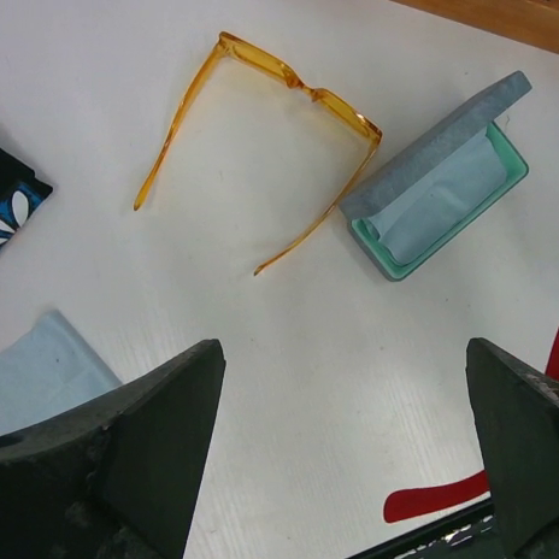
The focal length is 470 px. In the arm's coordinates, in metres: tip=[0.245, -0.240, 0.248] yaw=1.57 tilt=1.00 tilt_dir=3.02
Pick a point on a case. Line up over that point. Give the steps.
Case: at (439, 181)
Spot straight below the gripper: (293, 342)
Offset right in the picture ≈ 0.124 m
Offset up in the picture ≈ 0.137 m
Picture right, in the arm's axes = (cos(yaw), sin(yaw)) = (cos(1.57), sin(1.57)) = (0.001, 1.000)
Picture up, in the arm's axes = (-sin(yaw), cos(yaw)) = (-1.000, 0.001)
Move = offset right * picture right + offset up * picture up = 0.124 * (0.001, 1.000) + 0.137 * (-1.000, 0.001) = (-0.137, 0.124) m
Goal = tip + move = (0.245, -0.240) + (-0.137, 0.124) = (0.108, -0.116) m
Length of the move = sqrt((-0.137)^2 + 0.124^2) = 0.185 m
Lined up already (within 0.02 m)? 0.185 >= 0.02, so no
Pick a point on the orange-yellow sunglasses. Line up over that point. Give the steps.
Orange-yellow sunglasses: at (300, 87)
Spot straight below the gripper: (293, 342)
Offset right in the picture ≈ 0.003 m
Offset up in the picture ≈ 0.204 m
Picture right, in the arm's axes = (cos(yaw), sin(yaw)) = (cos(1.57), sin(1.57)) = (0.001, 1.000)
Picture up, in the arm's axes = (-sin(yaw), cos(yaw)) = (-1.000, 0.001)
Move = offset right * picture right + offset up * picture up = 0.003 * (0.001, 1.000) + 0.204 * (-1.000, 0.001) = (-0.204, 0.003) m
Goal = tip + move = (0.245, -0.240) + (-0.204, 0.003) = (0.041, -0.237) m
Length of the move = sqrt((-0.204)^2 + 0.003^2) = 0.204 m
Lined up already (within 0.02 m)? 0.204 >= 0.02, so no
